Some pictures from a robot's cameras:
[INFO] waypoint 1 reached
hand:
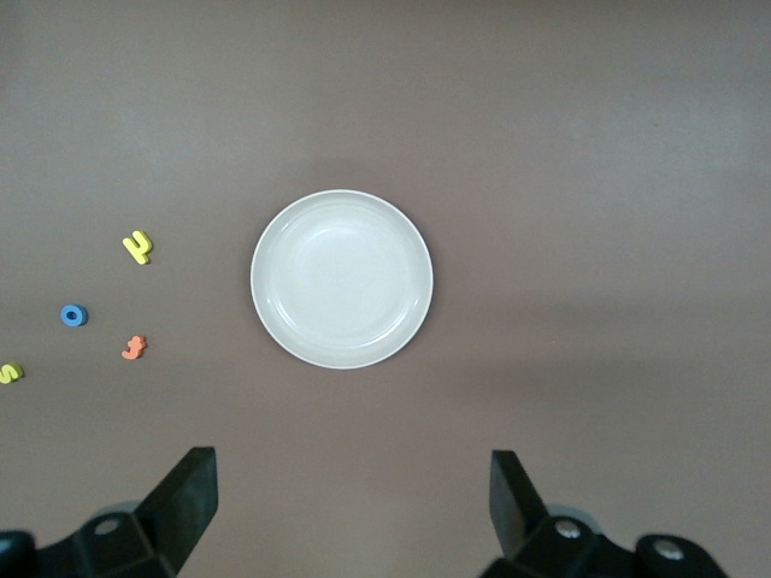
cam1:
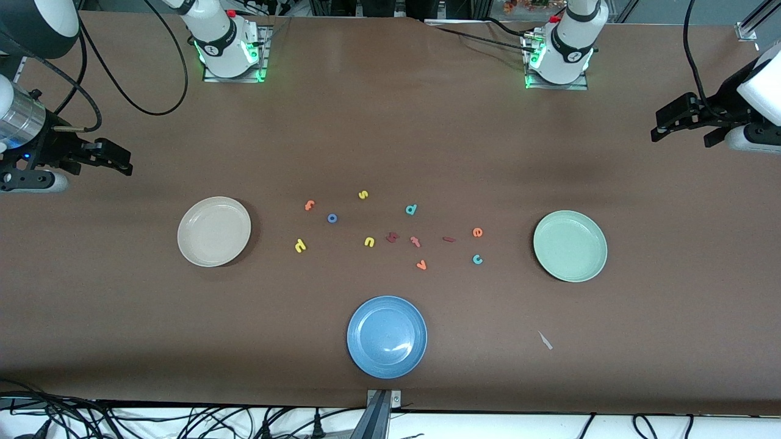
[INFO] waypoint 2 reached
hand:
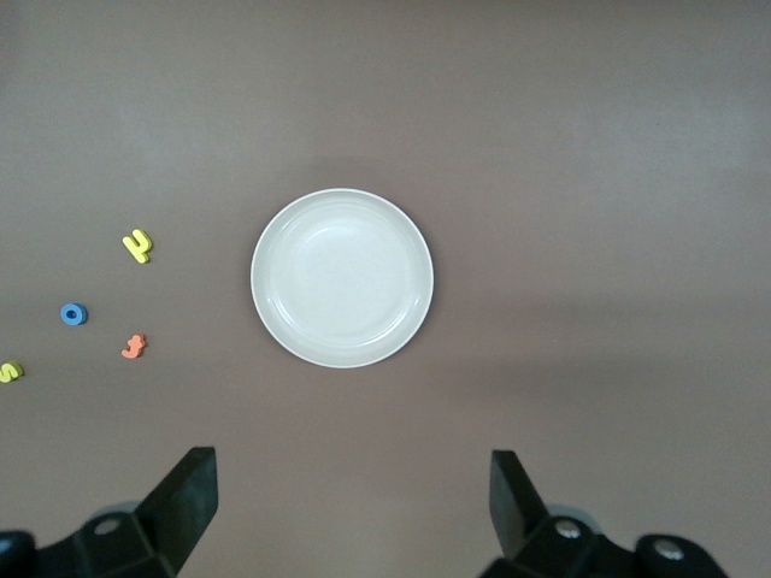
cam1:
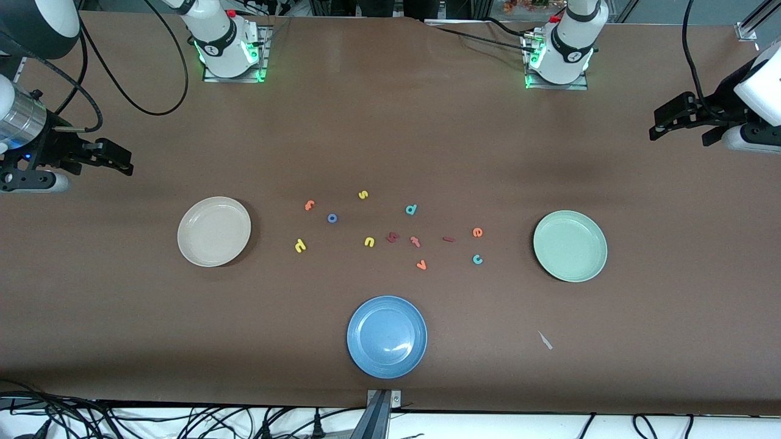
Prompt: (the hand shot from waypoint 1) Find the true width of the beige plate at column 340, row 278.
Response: 20 centimetres

